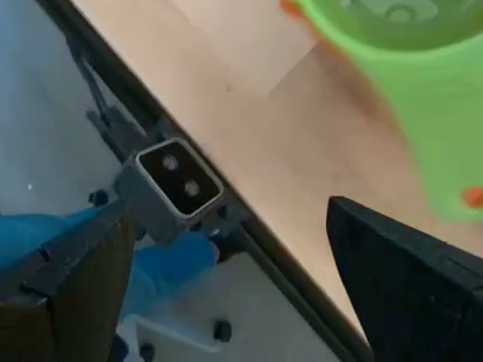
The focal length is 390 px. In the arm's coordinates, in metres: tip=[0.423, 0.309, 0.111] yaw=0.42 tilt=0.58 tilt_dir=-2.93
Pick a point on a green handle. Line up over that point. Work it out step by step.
Green handle: at (463, 133)
Spot straight below the gripper: (335, 138)
Offset right in the image ≈ 0.051 m
Offset up in the image ≈ 0.017 m
Image right, in the arm's axes = (cos(yaw), sin(yaw)) = (cos(0.42), sin(0.42)) = (0.913, 0.408)
Image up, in the arm's axes = (-sin(yaw), cos(yaw)) = (-0.408, 0.913)
Move = offset right · image right + offset up · image up = 0.051 · (0.913, 0.408) + 0.017 · (-0.408, 0.913) = (0.040, 0.036) m
Target = tip + move = (0.423, 0.309) + (0.040, 0.036) = (0.463, 0.345) m
Length of the move = √(0.040² + 0.036²) = 0.054 m
Lined up before moving (within 0.02 m)? 0.054 ≥ 0.02, so no
